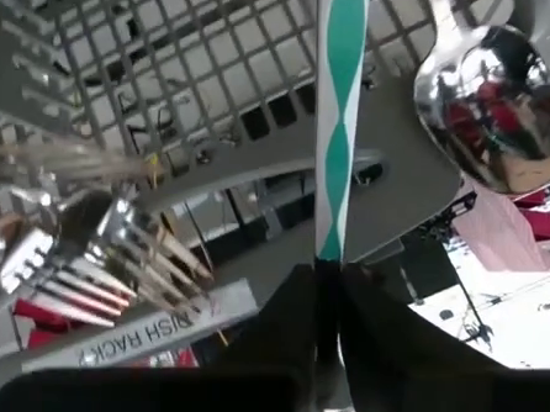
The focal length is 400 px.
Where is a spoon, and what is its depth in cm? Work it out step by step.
Position in the image: (485, 93)
Opposite edges: (433, 17), (544, 185)
Span in the image = √((544 − 433)² + (185 − 17)²) = 201 px
Real span ≈ 6.8 cm
Distance = focal length × real span ÷ span in the image = 400 × 6.8 ÷ 201 = 13.5 cm
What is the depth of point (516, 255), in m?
3.56
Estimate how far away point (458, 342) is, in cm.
6.5
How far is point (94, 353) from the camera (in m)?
0.15
